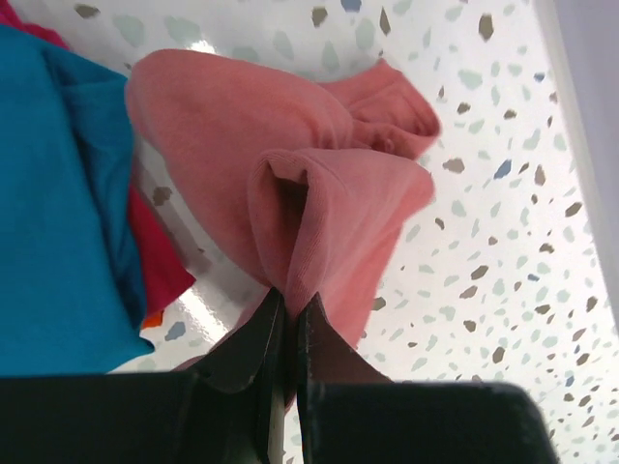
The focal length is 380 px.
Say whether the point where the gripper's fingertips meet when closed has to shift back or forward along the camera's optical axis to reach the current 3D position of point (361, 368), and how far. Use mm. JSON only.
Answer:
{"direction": "back", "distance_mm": 72}

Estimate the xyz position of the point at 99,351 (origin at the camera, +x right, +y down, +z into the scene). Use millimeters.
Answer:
(-127, 68, 218)

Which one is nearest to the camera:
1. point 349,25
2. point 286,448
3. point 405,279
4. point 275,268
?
point 286,448

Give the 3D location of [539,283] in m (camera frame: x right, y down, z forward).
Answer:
(0.241, 0.052, 0.403)

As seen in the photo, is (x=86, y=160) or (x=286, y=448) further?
(x=86, y=160)

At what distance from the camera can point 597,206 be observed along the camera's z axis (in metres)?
0.390

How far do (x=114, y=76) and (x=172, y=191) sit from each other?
87 millimetres

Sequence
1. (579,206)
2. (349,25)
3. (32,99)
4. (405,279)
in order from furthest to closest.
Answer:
(579,206) → (405,279) → (349,25) → (32,99)

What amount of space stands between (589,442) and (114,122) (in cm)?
67.2

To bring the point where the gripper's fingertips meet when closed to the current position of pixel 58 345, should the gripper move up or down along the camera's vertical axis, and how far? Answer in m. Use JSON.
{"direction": "down", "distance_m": 0.038}

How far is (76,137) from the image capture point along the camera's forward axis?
0.677 ft

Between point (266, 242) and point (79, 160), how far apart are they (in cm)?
13.9

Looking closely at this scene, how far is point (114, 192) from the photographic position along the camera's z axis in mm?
223

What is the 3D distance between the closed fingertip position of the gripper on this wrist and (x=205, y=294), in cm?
18.7

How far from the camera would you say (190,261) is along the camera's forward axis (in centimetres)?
30.2

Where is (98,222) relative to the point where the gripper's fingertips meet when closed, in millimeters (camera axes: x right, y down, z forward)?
(-115, -31, 63)

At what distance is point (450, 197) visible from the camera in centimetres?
34.5

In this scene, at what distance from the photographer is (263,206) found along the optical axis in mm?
132

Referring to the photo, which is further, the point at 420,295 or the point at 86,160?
the point at 420,295

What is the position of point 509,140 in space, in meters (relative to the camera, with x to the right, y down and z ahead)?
(0.177, -0.086, 0.342)

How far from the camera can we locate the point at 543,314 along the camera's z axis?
0.418 meters

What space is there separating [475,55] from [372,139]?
12.4 centimetres

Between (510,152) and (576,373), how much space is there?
0.310 metres

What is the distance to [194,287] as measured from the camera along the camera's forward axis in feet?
1.015

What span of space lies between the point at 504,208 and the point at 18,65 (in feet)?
1.243

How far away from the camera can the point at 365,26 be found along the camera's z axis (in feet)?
0.927

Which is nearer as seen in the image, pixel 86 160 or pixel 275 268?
pixel 275 268
